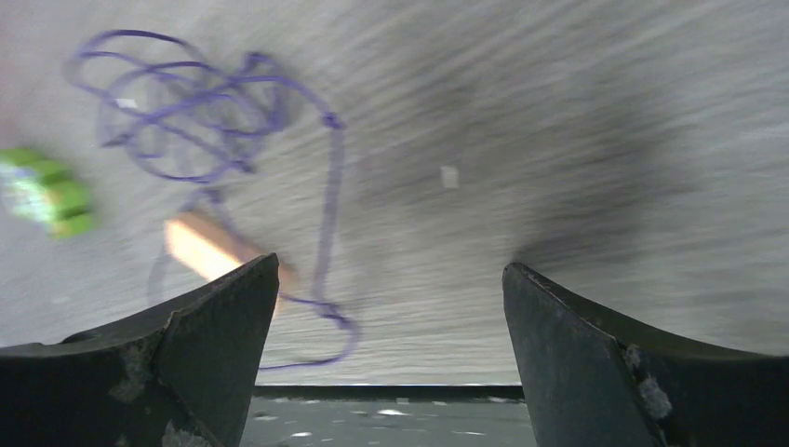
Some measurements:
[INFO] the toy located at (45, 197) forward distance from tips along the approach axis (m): 0.095
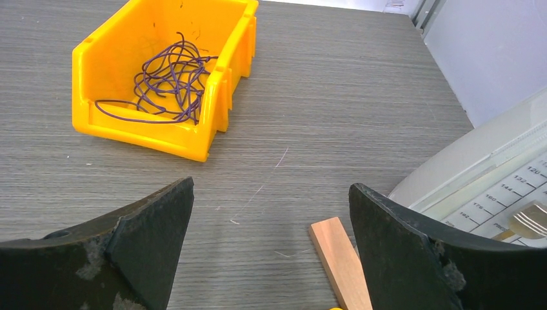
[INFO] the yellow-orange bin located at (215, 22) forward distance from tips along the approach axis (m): 0.236
